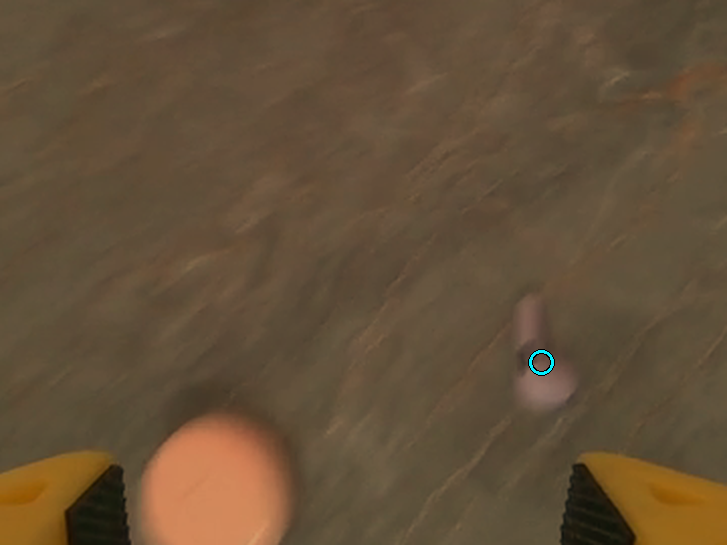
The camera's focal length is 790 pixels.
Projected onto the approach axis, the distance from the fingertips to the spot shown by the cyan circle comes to 12 centimetres.
